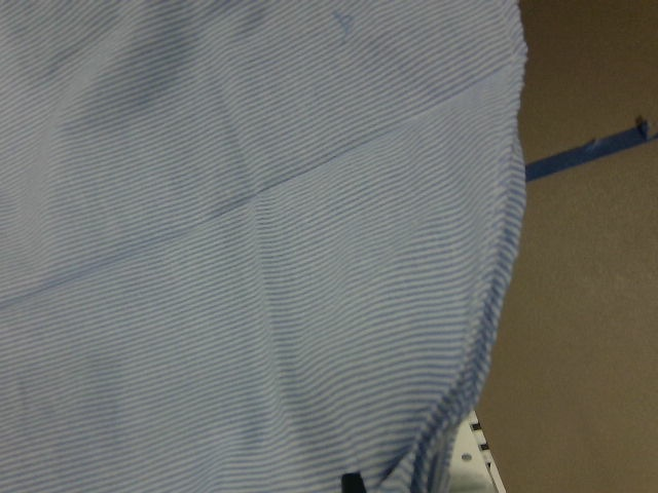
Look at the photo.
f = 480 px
[request] Identify whichever of pixel (643, 232) and pixel (392, 361) lies farther from the camera. Tell me briefly.
[reply] Farther: pixel (643, 232)
[request] Does pixel (507, 297) lie beyond 480 mm of the camera?
[reply] no
[request] Depth to pixel (293, 150), please. Tell me briefly.
[reply] 227 mm.
[request] How far does the camera sit from pixel (466, 339)? Tell me briefly.
[reply] Roughly 176 mm.
